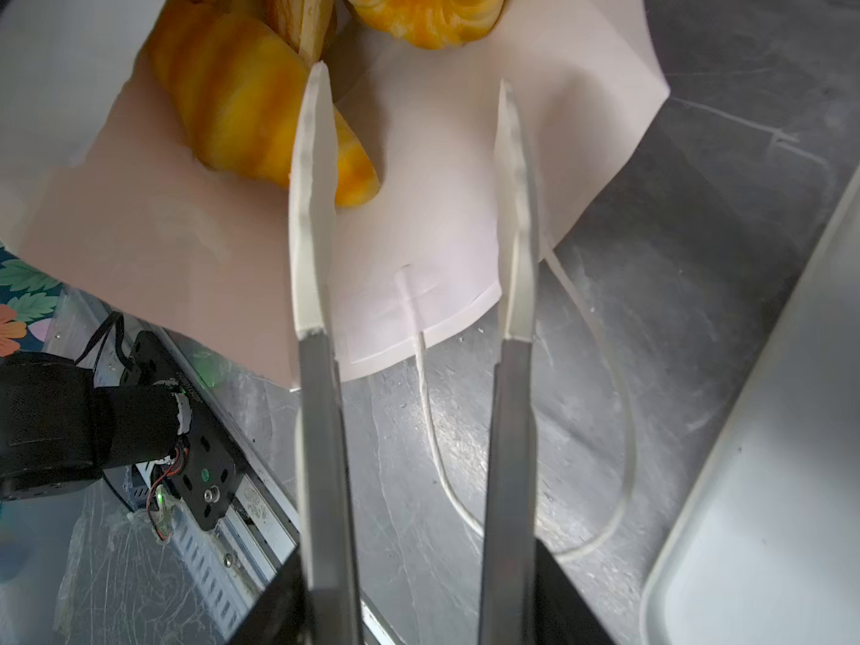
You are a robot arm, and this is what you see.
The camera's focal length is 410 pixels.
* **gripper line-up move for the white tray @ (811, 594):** 15.5 cm right, 7.4 cm down.
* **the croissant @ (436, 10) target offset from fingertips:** 1.0 cm right, 11.9 cm up, 13.7 cm forward.
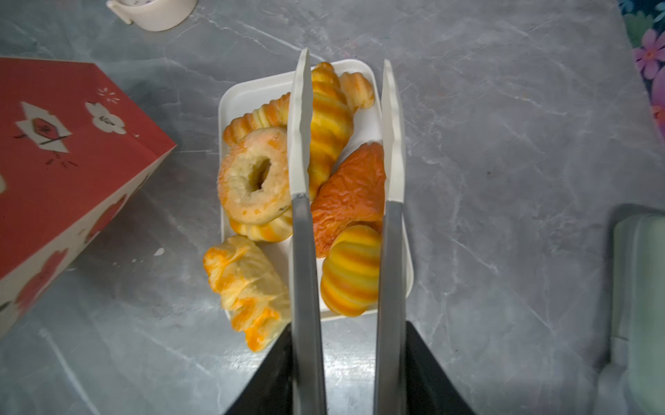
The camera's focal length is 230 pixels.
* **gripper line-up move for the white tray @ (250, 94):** 13.6 cm left, 6.5 cm up.
